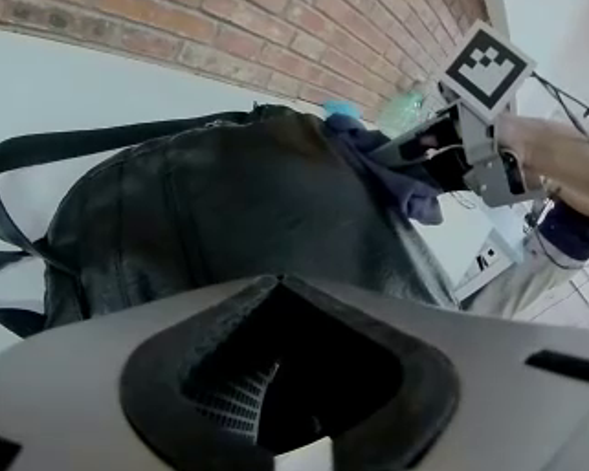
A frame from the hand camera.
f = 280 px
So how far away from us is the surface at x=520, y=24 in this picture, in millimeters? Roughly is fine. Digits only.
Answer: 780
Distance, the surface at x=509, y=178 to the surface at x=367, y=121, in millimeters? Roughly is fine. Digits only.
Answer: 892
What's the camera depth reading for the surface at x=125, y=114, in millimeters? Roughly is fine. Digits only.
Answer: 310
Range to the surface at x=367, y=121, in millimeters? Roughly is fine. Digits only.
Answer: 1017
